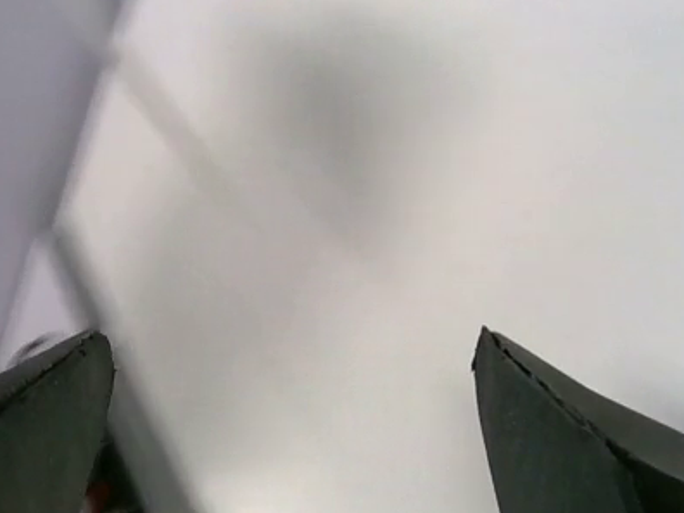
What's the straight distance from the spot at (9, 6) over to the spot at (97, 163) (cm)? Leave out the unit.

17.1

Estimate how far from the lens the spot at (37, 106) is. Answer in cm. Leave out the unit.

71.2

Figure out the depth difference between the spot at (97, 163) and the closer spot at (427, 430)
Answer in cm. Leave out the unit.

35.9

